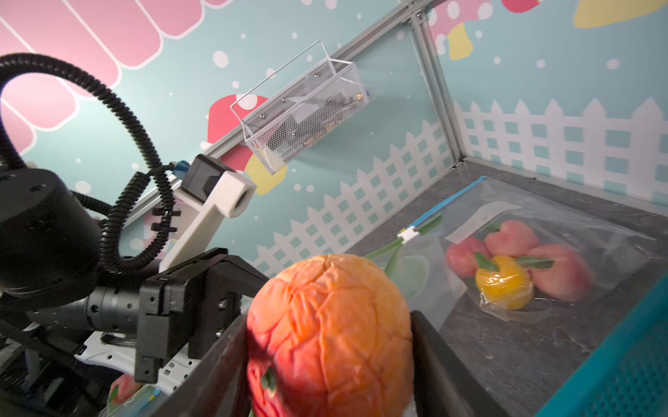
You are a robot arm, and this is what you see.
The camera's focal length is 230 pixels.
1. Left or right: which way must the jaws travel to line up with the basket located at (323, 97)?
Pretty sure it's left.
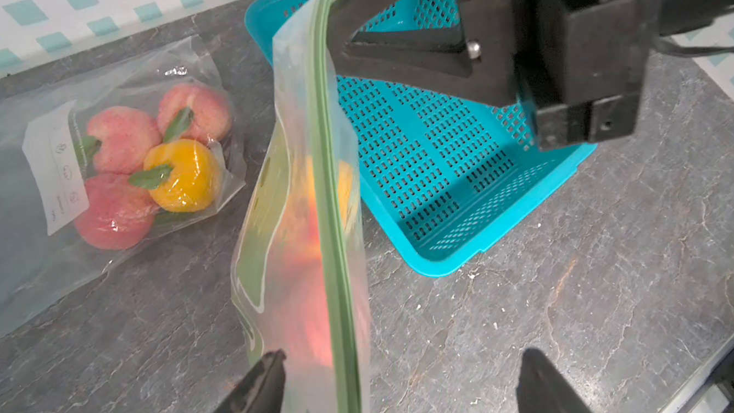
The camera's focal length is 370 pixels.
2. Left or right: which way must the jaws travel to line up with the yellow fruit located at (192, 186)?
Pretty sure it's left.
